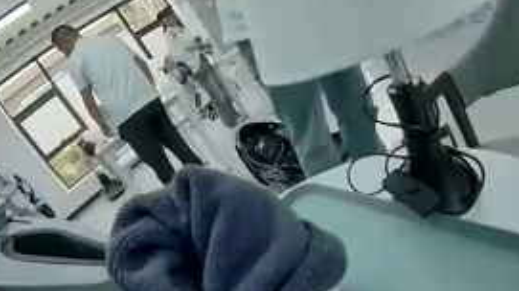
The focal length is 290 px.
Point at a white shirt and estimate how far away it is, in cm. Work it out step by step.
Location: (102, 67)
Endpoints: (93, 88), (133, 55)
Apparent size = √((133 − 93)² + (88 − 55)²) = 52 px
Physical size ≈ 33.1 cm
Depth = focal length × physical size ÷ apparent size = 290 × 33.1 ÷ 52 = 184.6 cm
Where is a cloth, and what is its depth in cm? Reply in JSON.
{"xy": [209, 251], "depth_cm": 9.1}
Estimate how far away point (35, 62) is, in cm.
375.3
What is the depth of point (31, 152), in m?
3.787
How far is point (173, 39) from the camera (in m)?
2.975
